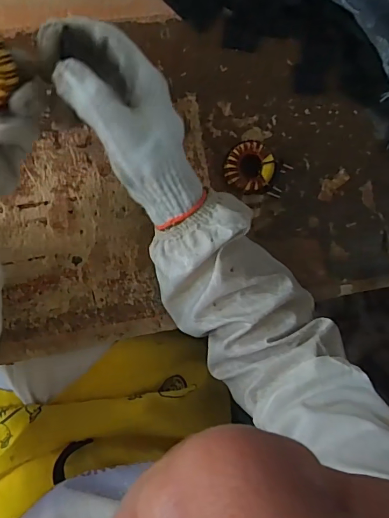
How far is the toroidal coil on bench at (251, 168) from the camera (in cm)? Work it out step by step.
Edges: (222, 168), (277, 168)
Actual size ~ 5.4 cm
Size in the image = 277 - 222 = 55 px
Focal length ~ 430 px
Depth = focal length * actual size / size in the image = 430 * 5.4 / 55 = 42.2 cm
